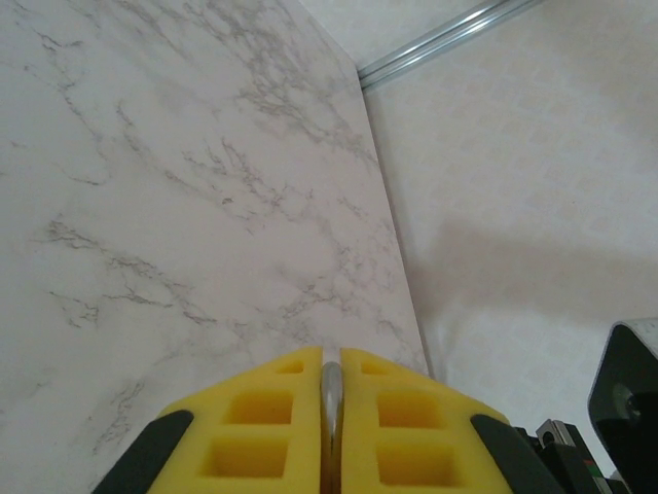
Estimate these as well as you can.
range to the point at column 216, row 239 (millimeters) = 322
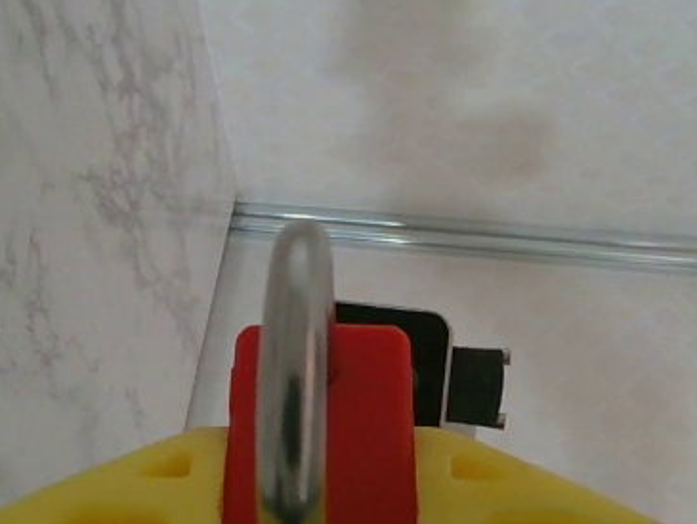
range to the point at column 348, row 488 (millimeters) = 77
